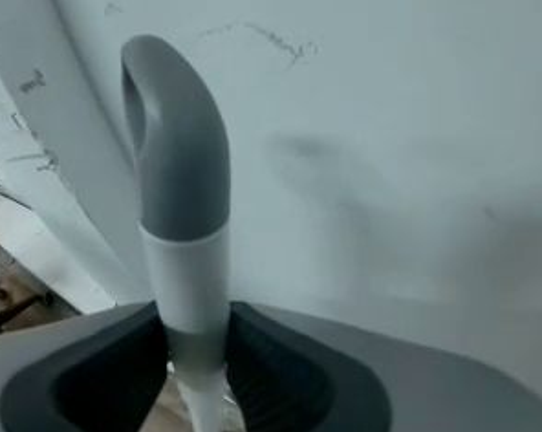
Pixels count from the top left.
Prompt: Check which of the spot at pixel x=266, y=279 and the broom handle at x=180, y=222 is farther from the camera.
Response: the spot at pixel x=266, y=279

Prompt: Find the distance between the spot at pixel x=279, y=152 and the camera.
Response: Close to 11.2 cm.

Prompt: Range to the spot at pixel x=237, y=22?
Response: The depth is 7.5 cm.

